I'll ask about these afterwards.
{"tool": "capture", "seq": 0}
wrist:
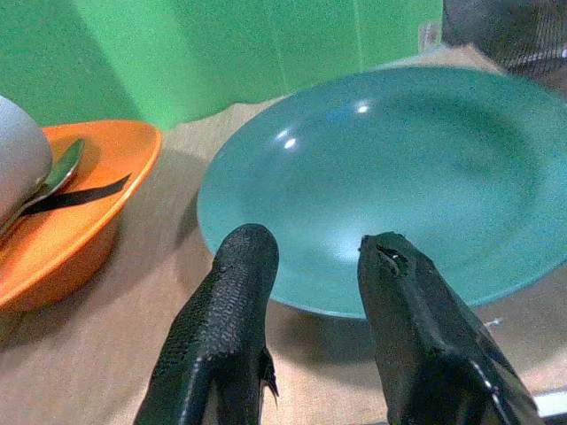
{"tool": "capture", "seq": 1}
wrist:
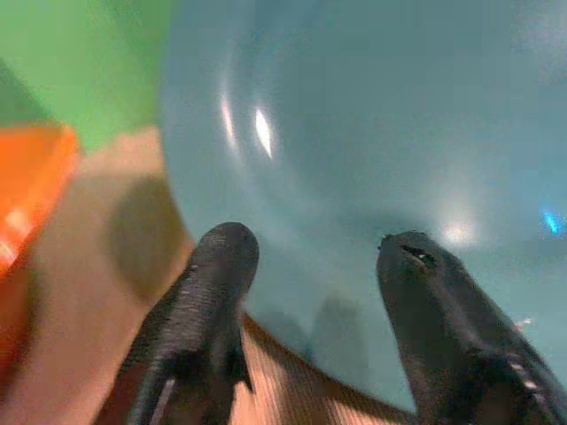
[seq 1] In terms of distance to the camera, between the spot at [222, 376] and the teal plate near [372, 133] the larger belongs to the teal plate near [372, 133].
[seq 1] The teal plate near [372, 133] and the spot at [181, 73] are 9 cm apart.
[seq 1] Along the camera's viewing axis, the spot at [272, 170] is 16 cm out.
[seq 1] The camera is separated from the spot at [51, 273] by 20 cm.
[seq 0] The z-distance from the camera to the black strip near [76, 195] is 23 cm.
